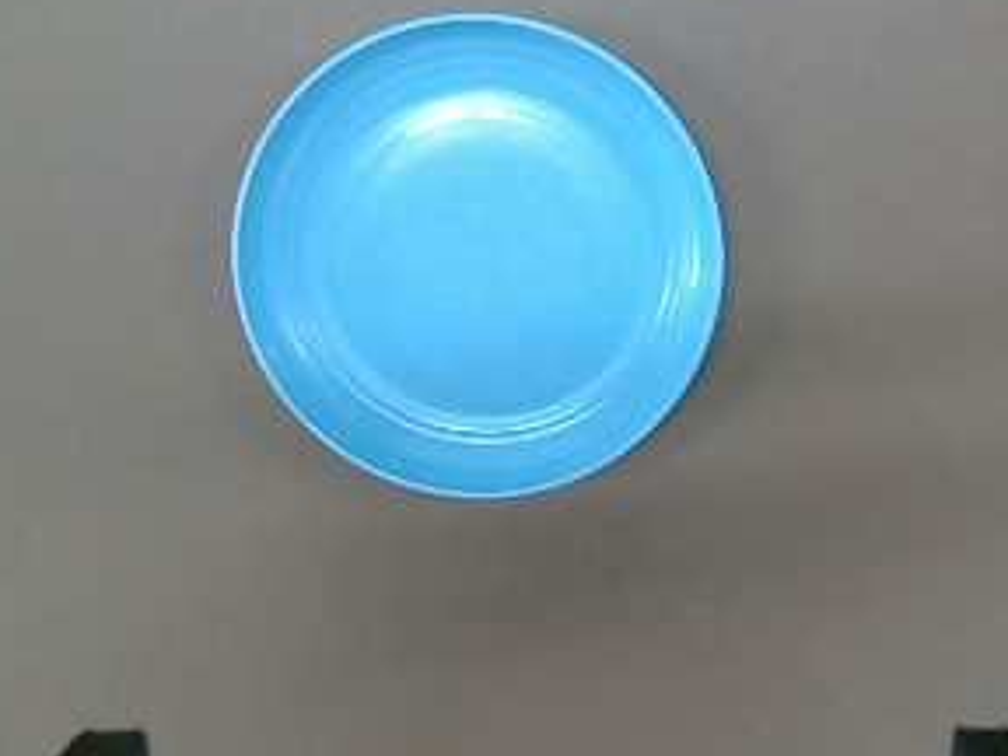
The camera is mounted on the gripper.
[request] With the gripper opened to 10 cm, will the blue plate at column 477, row 229 fit between the fingers? Reply YES or NO.
[reply] NO
[request] I'd like the distance from the camera to the blue plate at column 477, row 229. Answer in a sentence.
[reply] Along the camera's viewing axis, the blue plate at column 477, row 229 is 56.1 cm out.
